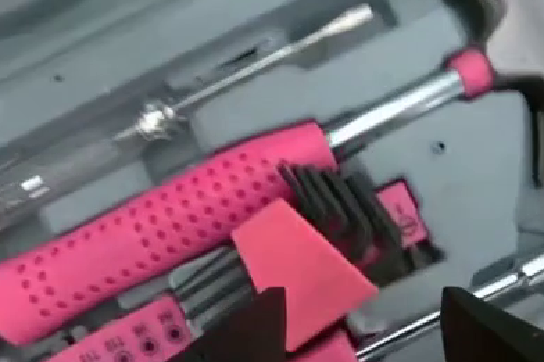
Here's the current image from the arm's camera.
fingers to the pink-handled hammer seen at (221, 204) how far
A. 5 cm B. 8 cm
A
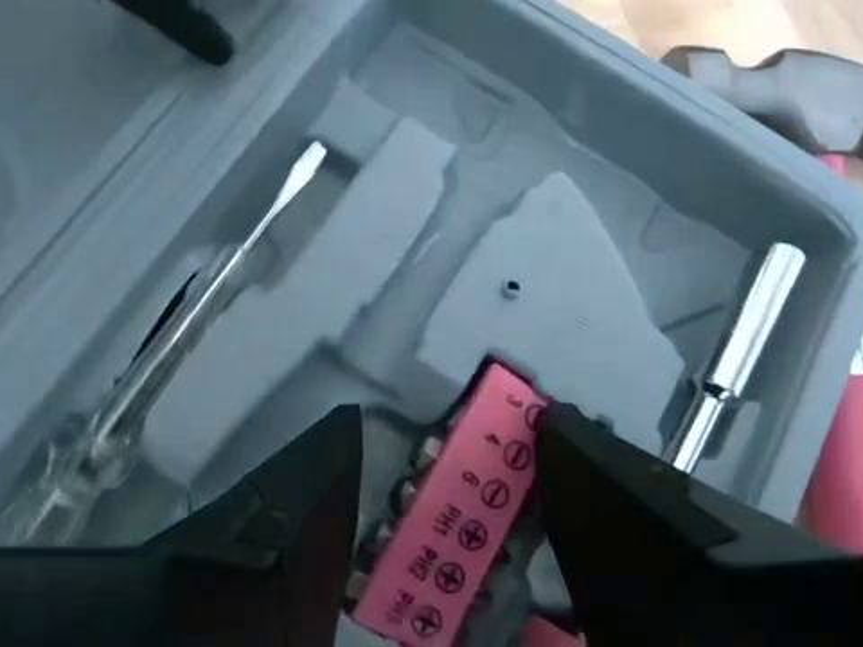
fingers to the hammer seen at (829, 90) how far
A. 19 cm B. 12 cm
B
